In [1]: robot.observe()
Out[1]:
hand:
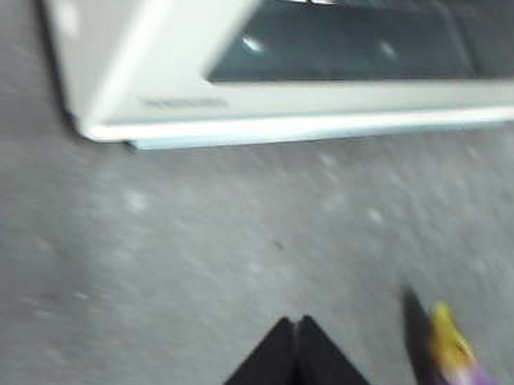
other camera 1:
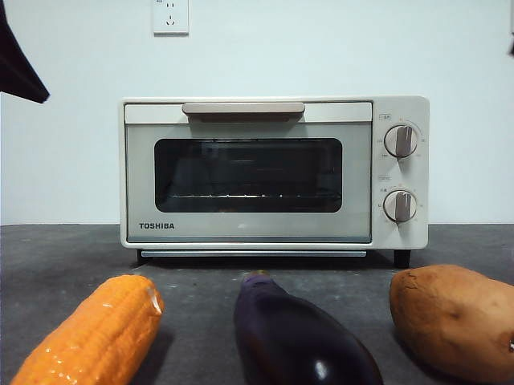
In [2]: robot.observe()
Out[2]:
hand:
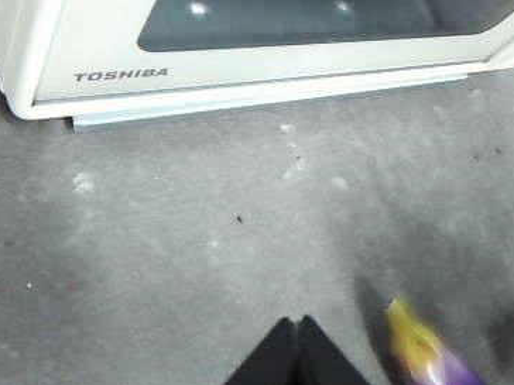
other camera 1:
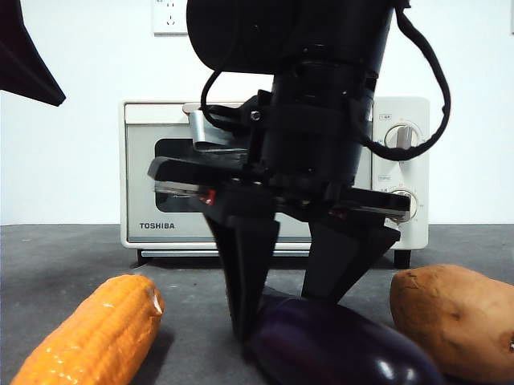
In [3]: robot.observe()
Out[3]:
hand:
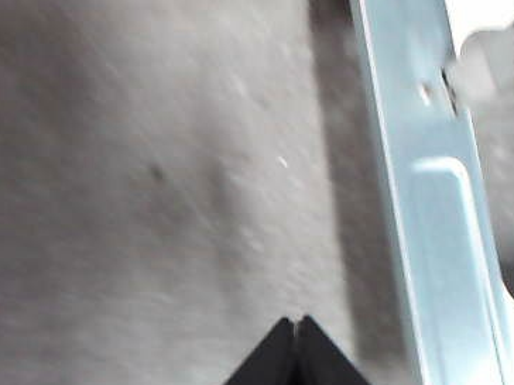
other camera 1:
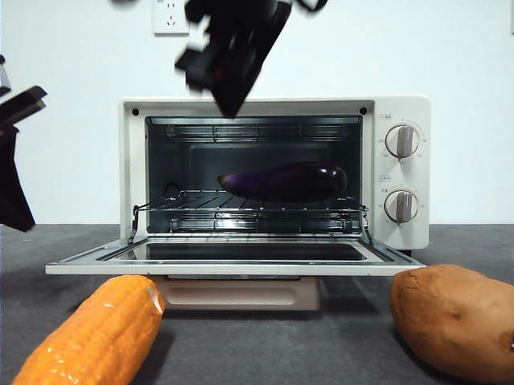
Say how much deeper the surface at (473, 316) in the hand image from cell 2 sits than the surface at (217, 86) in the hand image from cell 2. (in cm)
5.7 centimetres

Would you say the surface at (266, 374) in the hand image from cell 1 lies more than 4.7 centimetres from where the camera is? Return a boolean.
true

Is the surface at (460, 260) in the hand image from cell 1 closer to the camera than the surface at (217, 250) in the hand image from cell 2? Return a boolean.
false

